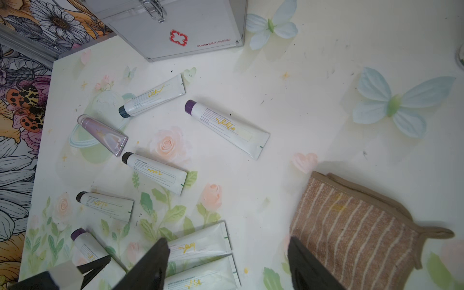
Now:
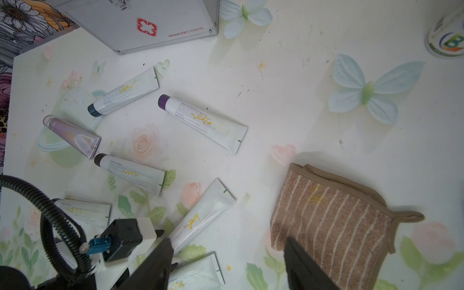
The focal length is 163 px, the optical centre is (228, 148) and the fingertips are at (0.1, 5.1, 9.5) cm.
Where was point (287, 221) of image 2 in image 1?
[307, 229]
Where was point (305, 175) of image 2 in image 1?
[328, 183]
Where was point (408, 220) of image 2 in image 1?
[436, 236]
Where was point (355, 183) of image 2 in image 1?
[379, 194]
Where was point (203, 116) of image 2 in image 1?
[227, 121]
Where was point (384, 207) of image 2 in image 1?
[410, 221]
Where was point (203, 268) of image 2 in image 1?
[221, 269]
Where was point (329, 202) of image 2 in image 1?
[352, 212]
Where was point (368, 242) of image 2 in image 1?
[392, 255]
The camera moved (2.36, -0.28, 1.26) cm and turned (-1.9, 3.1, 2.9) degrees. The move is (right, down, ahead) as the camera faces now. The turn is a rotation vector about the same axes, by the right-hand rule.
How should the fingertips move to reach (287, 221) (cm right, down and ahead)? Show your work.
Match in image 1: (307, 229)
Lens distortion: small
Without the rotation = (307, 229) rotated by (1.9, -3.1, -2.9) degrees = (299, 217)
Shift in x = 299 - 287 = 12 px
Pixels from centre = 299 - 228 = 71 px
Depth = (focal length × move right - pixels from centre × move ahead) / shift = (163 × 2.36 - 71 × 1.26) / 12 = (384.68 - 89.46) / 12 = 295.22 / 12 = 24.6 cm
Right of the camera ≈ 9.0 cm
Down from the camera ≈ 10.3 cm
Offset = (right, down, depth) - fingertips = (9.0, 10.3, 24.6) - (0.1, 5.1, 9.5) = (8.9, 5.2, 15.1) cm
Is that point where the fingertips would close? no
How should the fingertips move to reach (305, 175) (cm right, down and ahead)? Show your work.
Match in image 1: (328, 183)
Lens distortion: small
Without the rotation = (328, 183) rotated by (1.9, -3.1, -2.9) degrees = (317, 172)
Shift in x = 317 - 305 = 12 px
Pixels from centre = 317 - 228 = 89 px
Depth = (focal length × move right - pixels from centre × move ahead) / shift = (163 × 2.36 - 89 × 1.26) / 12 = (384.68 - 112.14) / 12 = 272.54 / 12 = 22.7 cm
Right of the camera ≈ 10.8 cm
Down from the camera ≈ 3.4 cm
Offset = (right, down, depth) - fingertips = (10.8, 3.4, 22.7) - (0.1, 5.1, 9.5) = (10.7, -1.7, 13.2) cm
Is that point where the fingertips would close? no
